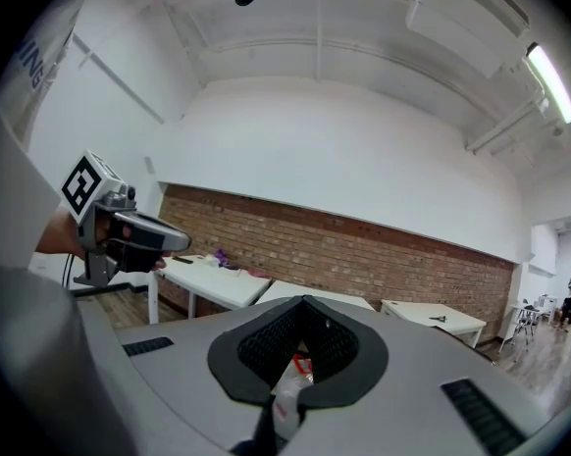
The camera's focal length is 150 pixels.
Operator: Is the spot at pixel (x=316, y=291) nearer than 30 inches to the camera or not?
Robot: No.
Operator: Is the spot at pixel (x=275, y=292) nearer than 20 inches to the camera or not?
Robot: No.
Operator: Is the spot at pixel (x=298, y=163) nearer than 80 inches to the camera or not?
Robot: Yes.
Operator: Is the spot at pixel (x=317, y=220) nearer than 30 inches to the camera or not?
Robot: No.
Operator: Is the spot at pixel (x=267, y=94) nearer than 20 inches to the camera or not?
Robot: No.
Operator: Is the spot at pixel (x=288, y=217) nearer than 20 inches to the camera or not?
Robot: No.
